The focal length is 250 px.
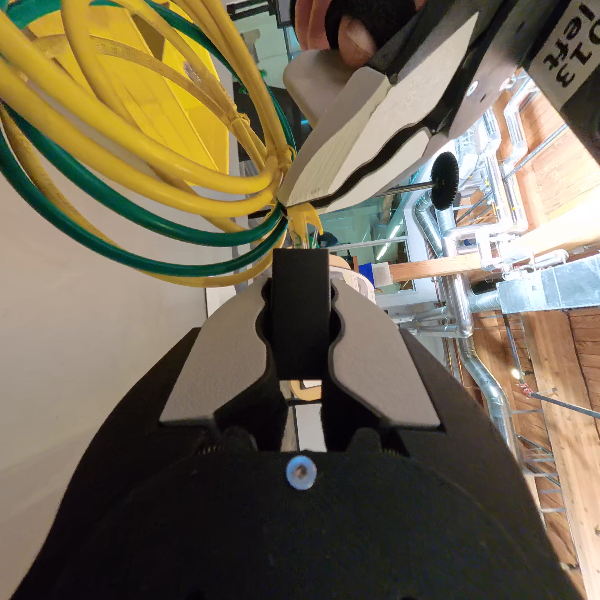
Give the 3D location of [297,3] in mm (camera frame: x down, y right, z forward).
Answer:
(-161, -1, 137)

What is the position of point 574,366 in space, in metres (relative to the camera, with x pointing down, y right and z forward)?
(0.691, 2.867, 2.632)

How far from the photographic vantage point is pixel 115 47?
119 millimetres

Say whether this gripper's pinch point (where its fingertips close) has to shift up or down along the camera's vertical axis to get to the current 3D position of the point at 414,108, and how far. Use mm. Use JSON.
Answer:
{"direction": "up", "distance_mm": 70}

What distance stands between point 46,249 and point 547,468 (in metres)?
4.90

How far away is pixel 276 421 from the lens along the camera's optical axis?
86mm

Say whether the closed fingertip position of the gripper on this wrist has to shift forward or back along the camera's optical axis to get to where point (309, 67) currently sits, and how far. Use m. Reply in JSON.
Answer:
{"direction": "back", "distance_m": 0.034}

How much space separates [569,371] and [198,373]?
3.90 m

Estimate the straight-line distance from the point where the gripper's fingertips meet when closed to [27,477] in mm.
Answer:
263

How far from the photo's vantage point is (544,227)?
217.9cm

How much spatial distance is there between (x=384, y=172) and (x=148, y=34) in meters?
0.43

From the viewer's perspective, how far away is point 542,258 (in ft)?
7.24

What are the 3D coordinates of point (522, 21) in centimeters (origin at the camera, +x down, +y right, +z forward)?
(-11.4, 9.1, 10.3)

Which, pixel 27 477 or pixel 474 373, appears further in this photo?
pixel 474 373

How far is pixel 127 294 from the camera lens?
0.32 metres

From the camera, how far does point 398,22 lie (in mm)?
94

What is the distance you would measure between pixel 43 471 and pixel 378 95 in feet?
1.11

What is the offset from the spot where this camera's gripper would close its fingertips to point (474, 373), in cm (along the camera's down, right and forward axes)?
(96.5, 227.8, 313.7)

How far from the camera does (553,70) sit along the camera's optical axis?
4.89 inches

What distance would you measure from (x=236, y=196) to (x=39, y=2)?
2.427 feet

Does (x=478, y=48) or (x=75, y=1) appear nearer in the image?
(x=75, y=1)

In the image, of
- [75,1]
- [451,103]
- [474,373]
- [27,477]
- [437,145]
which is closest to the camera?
[75,1]

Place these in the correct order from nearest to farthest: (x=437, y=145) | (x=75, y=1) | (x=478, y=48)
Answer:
(x=75, y=1) → (x=478, y=48) → (x=437, y=145)

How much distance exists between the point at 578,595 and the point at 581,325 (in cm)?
382.5

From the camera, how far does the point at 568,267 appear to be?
176.9cm

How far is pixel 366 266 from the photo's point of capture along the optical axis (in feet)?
6.34
